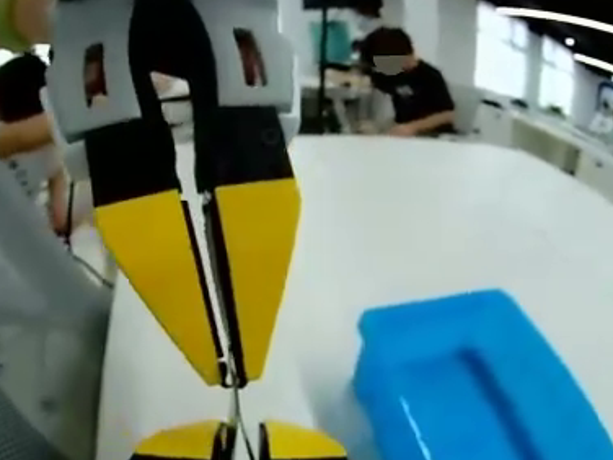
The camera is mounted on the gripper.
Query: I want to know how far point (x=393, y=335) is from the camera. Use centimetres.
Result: 20.4 centimetres from the camera.
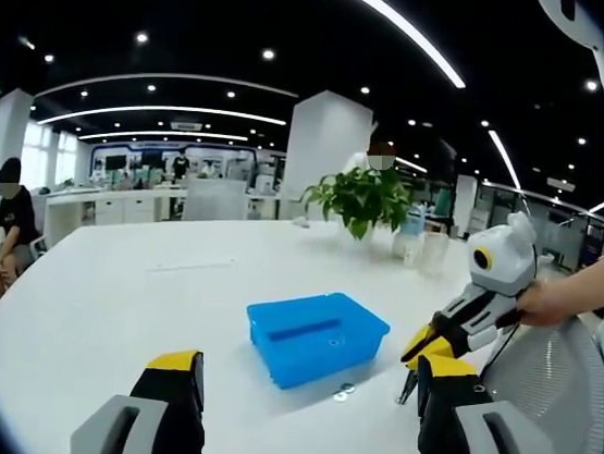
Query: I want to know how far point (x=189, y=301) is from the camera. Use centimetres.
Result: 37.3 centimetres from the camera.
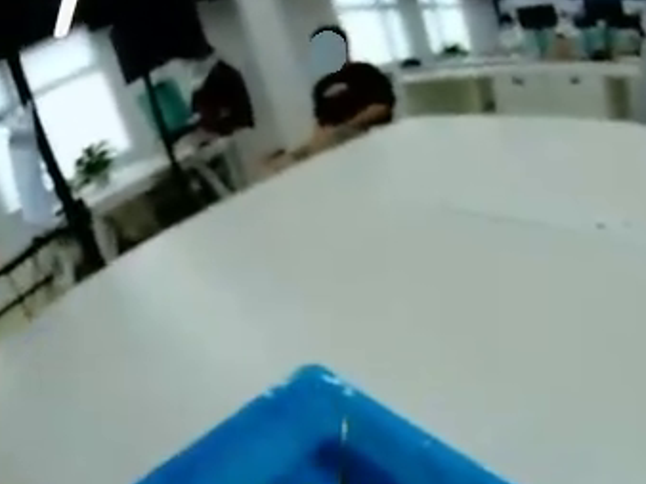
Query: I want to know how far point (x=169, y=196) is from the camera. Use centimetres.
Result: 253.4 centimetres from the camera.
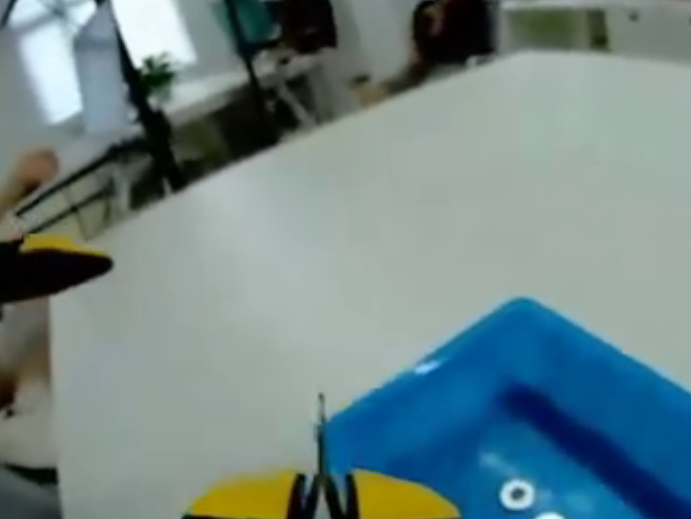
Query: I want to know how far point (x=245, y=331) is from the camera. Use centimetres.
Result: 33.8 centimetres from the camera.
